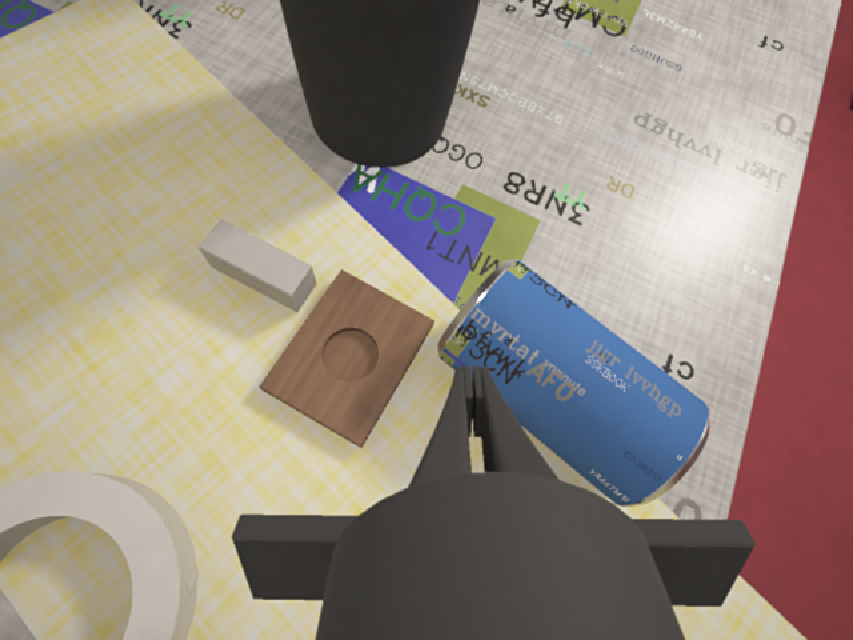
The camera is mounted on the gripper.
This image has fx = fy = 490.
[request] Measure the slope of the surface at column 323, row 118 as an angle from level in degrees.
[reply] 85 degrees.
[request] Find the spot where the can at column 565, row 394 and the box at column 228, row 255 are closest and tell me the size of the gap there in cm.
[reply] 8.1 cm.
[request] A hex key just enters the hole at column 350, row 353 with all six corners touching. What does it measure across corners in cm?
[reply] 3.1 cm.
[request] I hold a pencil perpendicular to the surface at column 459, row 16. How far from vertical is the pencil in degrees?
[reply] 88 degrees.
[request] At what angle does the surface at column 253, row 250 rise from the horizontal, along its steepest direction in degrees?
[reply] 0 degrees.
